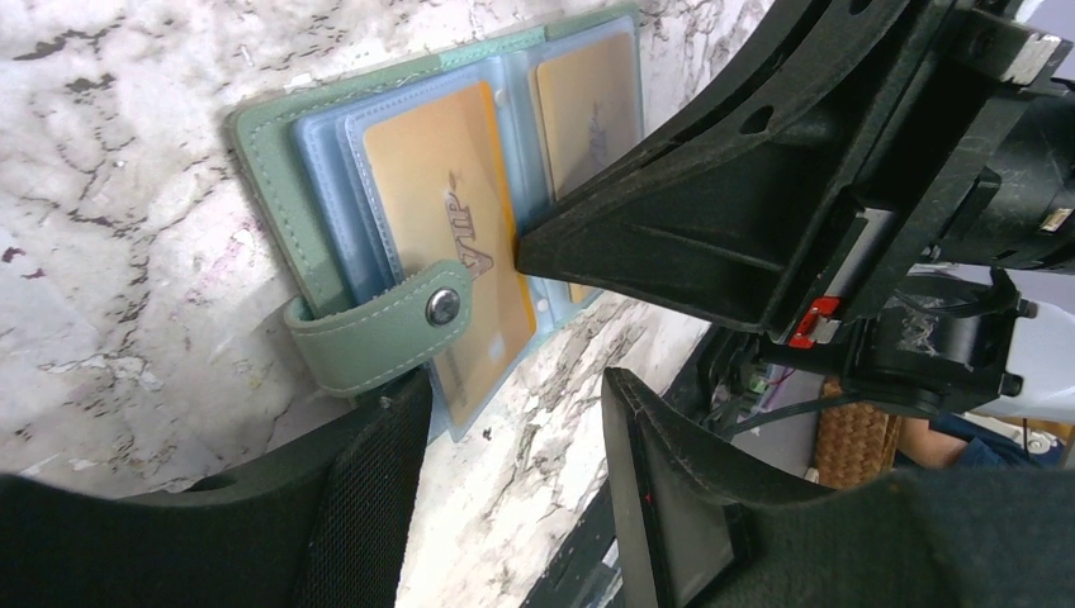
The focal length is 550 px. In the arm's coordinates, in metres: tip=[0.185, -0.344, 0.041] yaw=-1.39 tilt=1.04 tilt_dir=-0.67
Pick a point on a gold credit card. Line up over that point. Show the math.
Gold credit card: at (435, 155)
Where the gripper would land: (458, 361)
Offset right in the image ≈ -0.004 m
Offset up in the image ≈ 0.059 m
Image right, in the arm's axes = (cos(yaw), sin(yaw)) = (cos(-1.39), sin(-1.39)) = (0.180, -0.984)
Image up, in the arm's axes = (-sin(yaw), cos(yaw)) = (0.984, 0.180)
Move = offset right · image right + offset up · image up = -0.004 · (0.180, -0.984) + 0.059 · (0.984, 0.180) = (0.057, 0.015) m
Goal = tip + move = (0.185, -0.344) + (0.057, 0.015) = (0.242, -0.329) m
Distance to move = √(0.057² + 0.015²) = 0.059 m
Lined up to begin with (within 0.02 m)? 0.059 ≥ 0.02, so no
